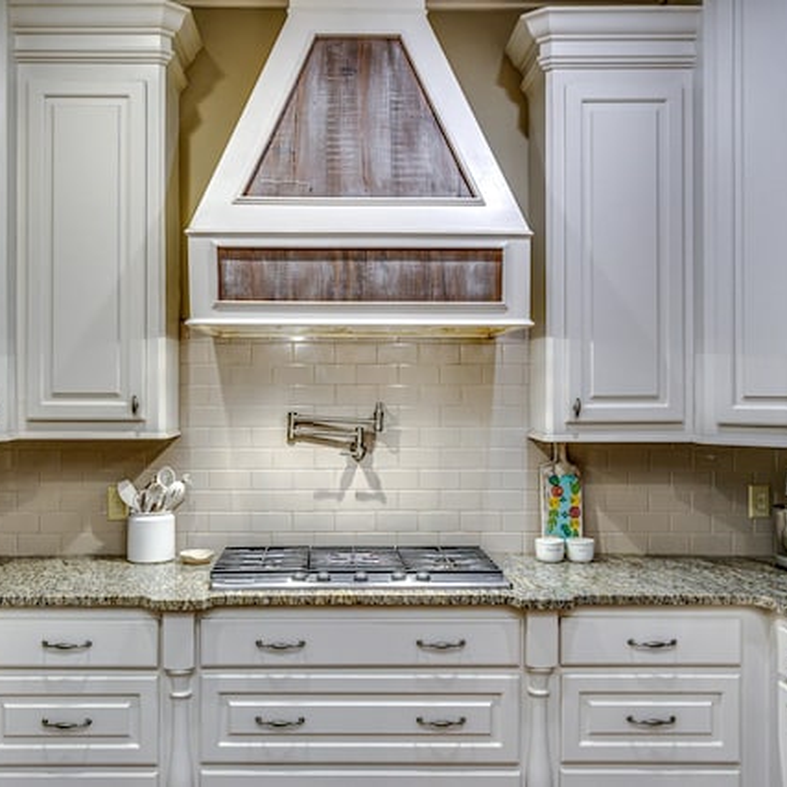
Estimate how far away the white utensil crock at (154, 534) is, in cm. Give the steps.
Opposite edges: (151, 513), (151, 564)
True size ≈ 16.4 cm
Apparent size = 564 - 513 = 51 px
Focal length ≈ 840 px
Depth = focal length * true size / apparent size = 840 * 16.4 / 51 = 270.1 cm
